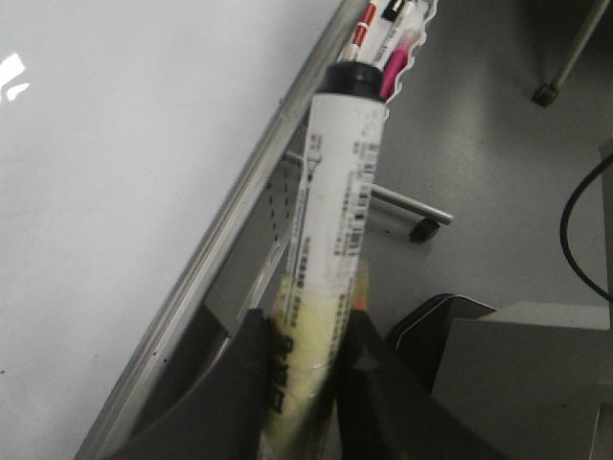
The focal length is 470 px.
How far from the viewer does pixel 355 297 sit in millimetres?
124

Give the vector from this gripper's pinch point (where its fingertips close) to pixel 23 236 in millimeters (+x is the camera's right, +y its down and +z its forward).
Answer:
(-117, -23, 81)

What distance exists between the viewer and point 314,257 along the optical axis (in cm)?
10.4

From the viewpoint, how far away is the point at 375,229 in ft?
3.865

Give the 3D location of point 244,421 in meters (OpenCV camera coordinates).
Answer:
(-0.009, 0.031, 0.071)

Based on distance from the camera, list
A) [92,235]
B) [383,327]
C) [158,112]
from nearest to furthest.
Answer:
[92,235]
[158,112]
[383,327]

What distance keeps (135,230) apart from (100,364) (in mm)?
65

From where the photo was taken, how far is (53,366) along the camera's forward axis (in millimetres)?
209

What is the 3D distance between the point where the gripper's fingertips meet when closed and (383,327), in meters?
1.019

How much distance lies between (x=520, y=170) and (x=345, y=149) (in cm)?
128.1

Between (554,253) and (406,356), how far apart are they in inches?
20.22

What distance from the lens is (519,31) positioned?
1.417m

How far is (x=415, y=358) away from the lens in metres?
0.913

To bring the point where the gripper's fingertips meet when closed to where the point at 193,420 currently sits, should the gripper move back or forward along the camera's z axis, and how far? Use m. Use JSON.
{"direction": "back", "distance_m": 0.047}

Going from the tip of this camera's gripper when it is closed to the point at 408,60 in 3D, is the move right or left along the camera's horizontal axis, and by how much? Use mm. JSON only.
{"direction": "right", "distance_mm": 109}

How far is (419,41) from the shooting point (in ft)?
1.755

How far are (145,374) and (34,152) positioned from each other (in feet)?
0.385

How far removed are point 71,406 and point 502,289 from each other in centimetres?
108.5

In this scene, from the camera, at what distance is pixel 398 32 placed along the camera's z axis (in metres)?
0.530

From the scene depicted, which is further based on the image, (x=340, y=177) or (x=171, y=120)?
(x=171, y=120)

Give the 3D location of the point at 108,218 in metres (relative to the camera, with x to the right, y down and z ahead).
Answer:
(-0.093, 0.003, 0.223)

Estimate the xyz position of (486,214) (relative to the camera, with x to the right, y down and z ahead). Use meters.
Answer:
(0.454, 0.008, 1.204)

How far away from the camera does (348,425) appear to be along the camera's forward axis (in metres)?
0.069

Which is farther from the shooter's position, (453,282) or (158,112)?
(453,282)

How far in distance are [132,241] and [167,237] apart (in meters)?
0.019

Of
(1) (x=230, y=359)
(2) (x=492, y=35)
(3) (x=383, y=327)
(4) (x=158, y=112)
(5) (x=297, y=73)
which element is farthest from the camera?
(2) (x=492, y=35)

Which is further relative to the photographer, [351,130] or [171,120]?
[171,120]
